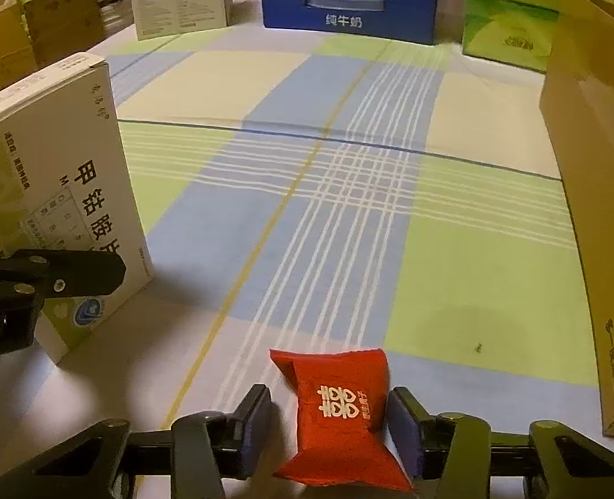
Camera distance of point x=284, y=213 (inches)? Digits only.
10.3

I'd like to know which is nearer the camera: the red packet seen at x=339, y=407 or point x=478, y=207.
red packet seen at x=339, y=407

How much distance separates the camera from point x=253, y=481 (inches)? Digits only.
5.8

